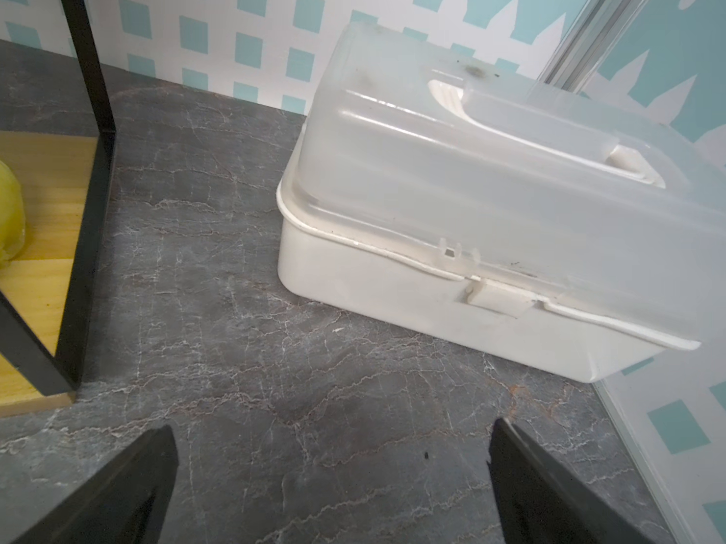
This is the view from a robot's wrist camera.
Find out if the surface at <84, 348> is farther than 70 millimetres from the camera yes
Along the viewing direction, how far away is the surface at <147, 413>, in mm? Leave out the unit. 152
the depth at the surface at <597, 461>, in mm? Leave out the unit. 229
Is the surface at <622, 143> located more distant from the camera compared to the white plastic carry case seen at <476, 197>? yes
